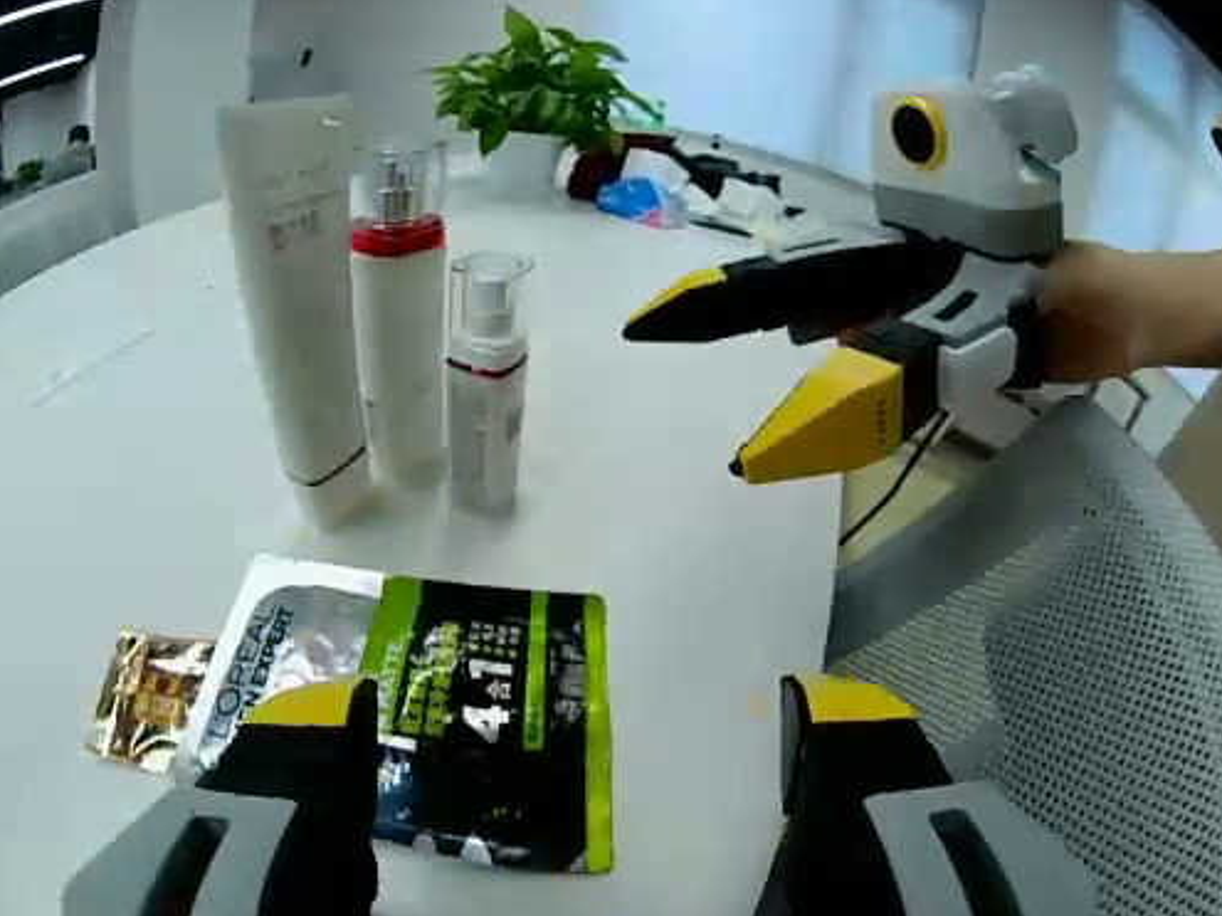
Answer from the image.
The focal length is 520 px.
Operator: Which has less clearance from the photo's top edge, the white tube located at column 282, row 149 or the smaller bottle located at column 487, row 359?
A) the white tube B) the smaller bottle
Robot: A)
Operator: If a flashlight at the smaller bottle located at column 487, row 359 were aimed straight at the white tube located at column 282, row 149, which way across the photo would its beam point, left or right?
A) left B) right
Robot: A)
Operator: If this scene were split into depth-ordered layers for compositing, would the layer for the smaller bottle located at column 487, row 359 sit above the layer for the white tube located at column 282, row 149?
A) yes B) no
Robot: B)
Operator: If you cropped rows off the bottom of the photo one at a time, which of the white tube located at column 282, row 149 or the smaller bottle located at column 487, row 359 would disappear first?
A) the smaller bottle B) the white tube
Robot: A)
